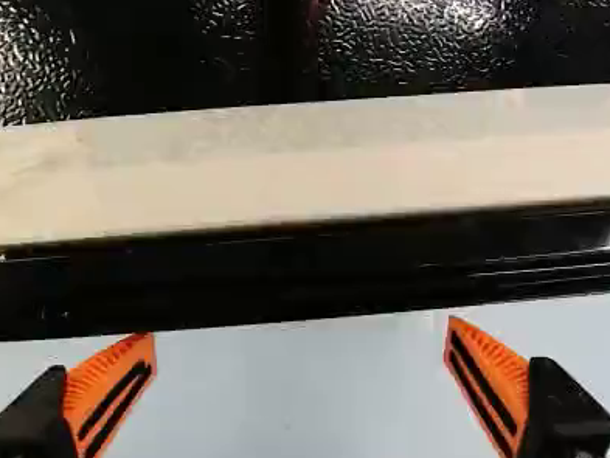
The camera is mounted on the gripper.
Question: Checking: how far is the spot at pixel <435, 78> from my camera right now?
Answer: ~16.5 centimeters.

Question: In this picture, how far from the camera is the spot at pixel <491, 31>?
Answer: ~17.0 centimeters.

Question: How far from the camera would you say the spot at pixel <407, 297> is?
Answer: ~15.3 centimeters.

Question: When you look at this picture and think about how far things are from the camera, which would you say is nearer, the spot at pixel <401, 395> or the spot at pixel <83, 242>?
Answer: The spot at pixel <83, 242>.

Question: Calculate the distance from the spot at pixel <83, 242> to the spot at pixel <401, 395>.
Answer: ~91.4 centimeters.

